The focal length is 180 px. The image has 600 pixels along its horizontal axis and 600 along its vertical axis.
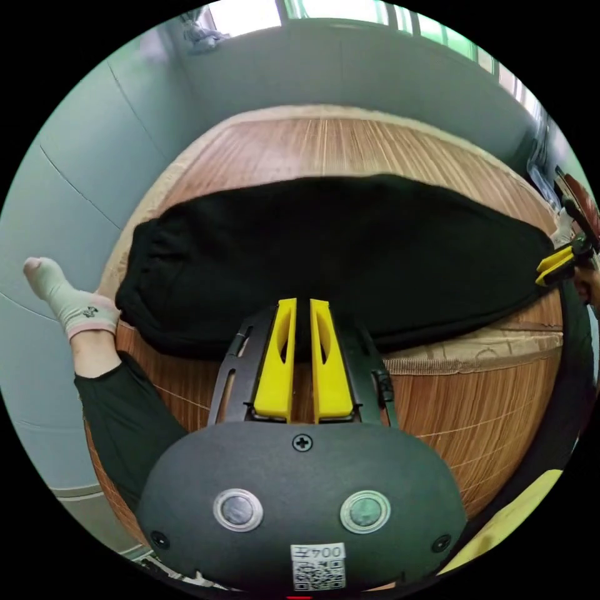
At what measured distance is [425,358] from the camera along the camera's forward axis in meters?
0.180

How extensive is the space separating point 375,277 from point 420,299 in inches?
2.66

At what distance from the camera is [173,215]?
24.2cm

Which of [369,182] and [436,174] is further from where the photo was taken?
[436,174]

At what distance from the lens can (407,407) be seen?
0.173 meters

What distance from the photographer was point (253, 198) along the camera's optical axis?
0.250 metres

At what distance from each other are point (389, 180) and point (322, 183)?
0.393 ft

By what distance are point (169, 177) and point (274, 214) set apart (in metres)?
0.438

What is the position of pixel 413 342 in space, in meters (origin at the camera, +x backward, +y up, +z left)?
(-0.186, -0.045, -0.136)

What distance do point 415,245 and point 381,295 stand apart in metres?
0.101

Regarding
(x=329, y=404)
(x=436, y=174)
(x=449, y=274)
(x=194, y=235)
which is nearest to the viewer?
(x=329, y=404)

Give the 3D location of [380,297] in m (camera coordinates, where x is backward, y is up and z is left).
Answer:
(-0.200, 0.009, -0.095)

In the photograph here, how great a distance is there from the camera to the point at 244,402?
62mm

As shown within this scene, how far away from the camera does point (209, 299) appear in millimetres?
206

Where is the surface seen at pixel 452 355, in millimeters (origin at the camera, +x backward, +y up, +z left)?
(-173, -66, -197)

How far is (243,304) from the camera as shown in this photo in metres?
0.205

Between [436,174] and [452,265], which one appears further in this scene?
[436,174]

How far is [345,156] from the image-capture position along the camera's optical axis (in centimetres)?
33.0

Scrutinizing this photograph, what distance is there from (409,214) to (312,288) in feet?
0.660

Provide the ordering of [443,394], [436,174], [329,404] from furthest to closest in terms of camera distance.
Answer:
[436,174] → [443,394] → [329,404]

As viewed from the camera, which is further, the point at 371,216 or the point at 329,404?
the point at 371,216

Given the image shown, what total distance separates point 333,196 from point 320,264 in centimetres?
12.4

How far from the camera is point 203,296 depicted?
0.206 m
